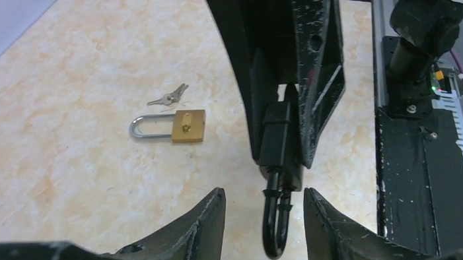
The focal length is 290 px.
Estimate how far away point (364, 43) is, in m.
0.548
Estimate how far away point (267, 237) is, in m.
0.168
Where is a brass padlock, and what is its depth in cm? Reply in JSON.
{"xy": [188, 128], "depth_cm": 42.9}
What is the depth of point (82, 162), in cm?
41.4
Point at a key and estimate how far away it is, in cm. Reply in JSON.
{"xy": [172, 97], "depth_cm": 47.5}
